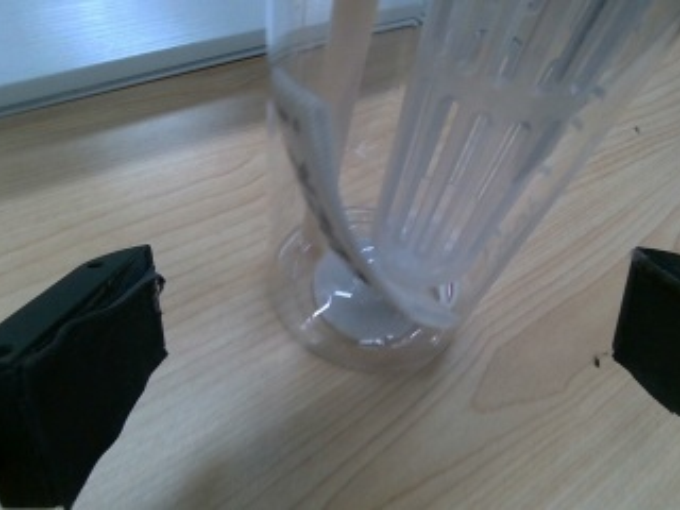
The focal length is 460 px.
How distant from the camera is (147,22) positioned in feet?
0.755

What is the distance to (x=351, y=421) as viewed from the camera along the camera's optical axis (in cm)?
14.1

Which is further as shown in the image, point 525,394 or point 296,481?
point 525,394

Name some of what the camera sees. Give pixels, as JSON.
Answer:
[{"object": "clear cup", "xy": [421, 179]}]

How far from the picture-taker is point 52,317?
64 mm

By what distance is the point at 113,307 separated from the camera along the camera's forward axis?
7.3cm

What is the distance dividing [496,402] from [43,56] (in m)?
0.233

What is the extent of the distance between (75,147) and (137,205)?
42 mm

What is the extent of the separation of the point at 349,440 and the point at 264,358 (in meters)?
0.037

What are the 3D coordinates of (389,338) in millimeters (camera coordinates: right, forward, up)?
(17, 157, -29)

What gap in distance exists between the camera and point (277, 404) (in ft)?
0.462

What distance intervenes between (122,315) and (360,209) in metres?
0.126

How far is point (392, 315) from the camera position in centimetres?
16.2

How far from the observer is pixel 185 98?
0.217 metres

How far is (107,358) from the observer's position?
72mm

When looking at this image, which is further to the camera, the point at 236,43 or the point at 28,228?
the point at 236,43

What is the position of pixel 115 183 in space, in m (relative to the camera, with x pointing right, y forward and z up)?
(-0.089, 0.182, 0.028)

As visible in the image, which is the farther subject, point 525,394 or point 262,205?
point 262,205
